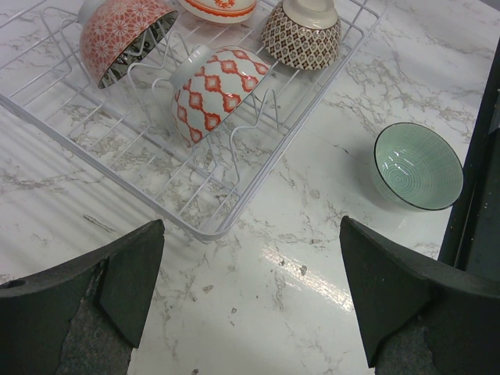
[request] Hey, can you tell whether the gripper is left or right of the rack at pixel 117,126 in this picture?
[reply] right
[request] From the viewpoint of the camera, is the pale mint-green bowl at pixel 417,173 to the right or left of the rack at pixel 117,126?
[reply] right
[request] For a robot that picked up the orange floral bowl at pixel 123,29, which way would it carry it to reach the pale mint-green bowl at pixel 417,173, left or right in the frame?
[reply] right
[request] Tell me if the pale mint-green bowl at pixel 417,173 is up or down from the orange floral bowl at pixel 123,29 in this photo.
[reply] down
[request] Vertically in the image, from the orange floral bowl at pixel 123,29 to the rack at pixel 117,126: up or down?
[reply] down
